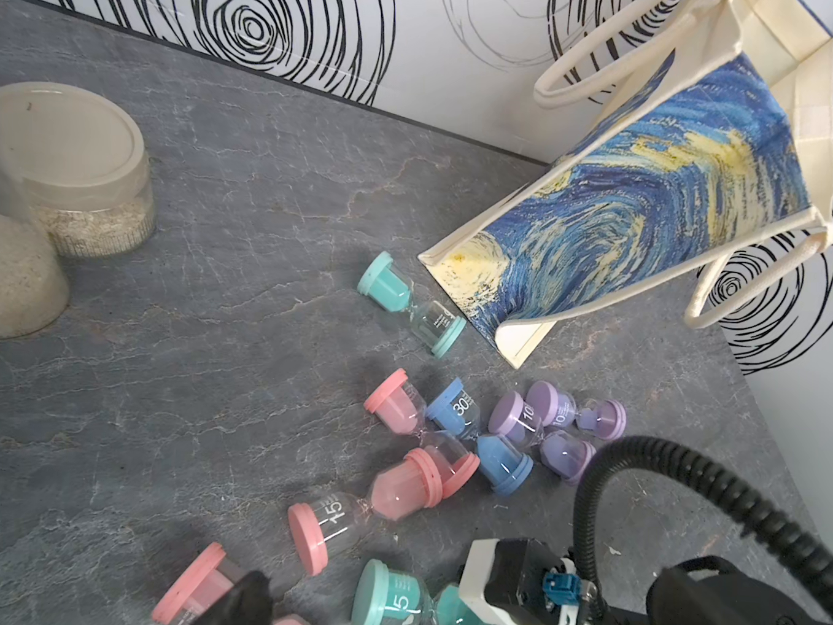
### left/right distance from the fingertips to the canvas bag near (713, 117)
16.3 centimeters to the right

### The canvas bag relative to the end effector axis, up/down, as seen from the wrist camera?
9.4 centimeters up

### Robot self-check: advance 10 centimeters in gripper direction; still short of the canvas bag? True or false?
true

